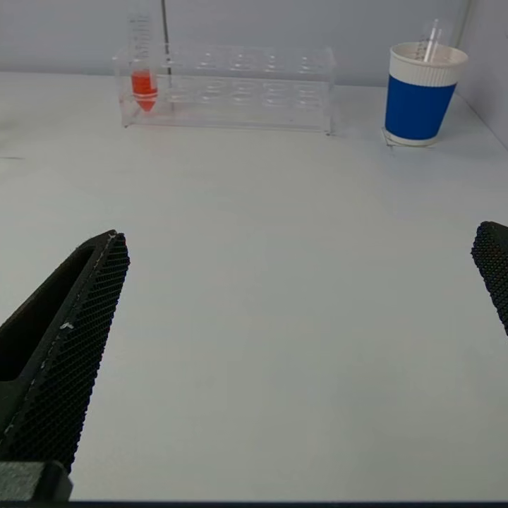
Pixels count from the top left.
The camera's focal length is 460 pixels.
Quick check: width of the blue-banded paper cup at (422,80)?
The estimated width of the blue-banded paper cup at (422,80) is 0.065 m.
If I'm looking through this camera, how far away is the blue-banded paper cup at (422,80)?
Looking through the camera, the blue-banded paper cup at (422,80) is about 0.452 m away.
